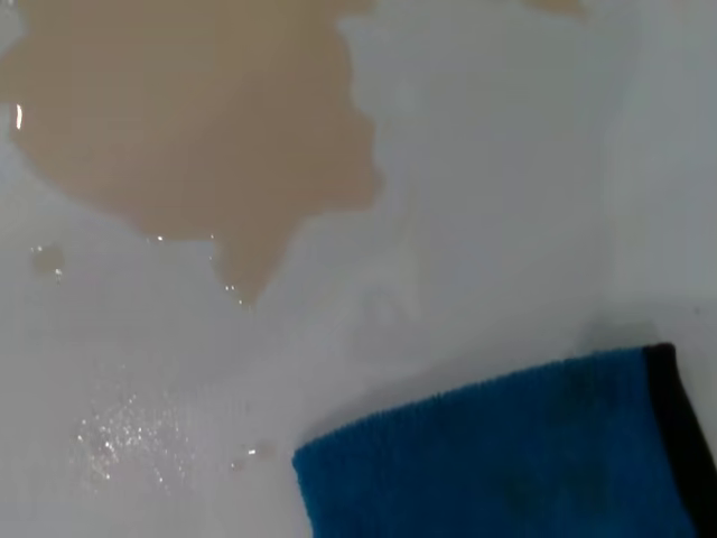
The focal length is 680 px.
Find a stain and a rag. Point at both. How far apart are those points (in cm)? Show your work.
Stain: pixel (191, 113), depth ≈ 23.4 cm
Rag: pixel (504, 454), depth ≈ 21.6 cm
Gap in the image plane ≈ 15.3 cm
Depth gap = 23.4 - 21.6 = 1.8 cm
Total distance = √(gap in the image plane² + depth gap²) = √(15.3² + 1.8²) = 15.4 cm
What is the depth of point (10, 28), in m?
0.240
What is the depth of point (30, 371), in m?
0.222
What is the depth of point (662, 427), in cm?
21.6
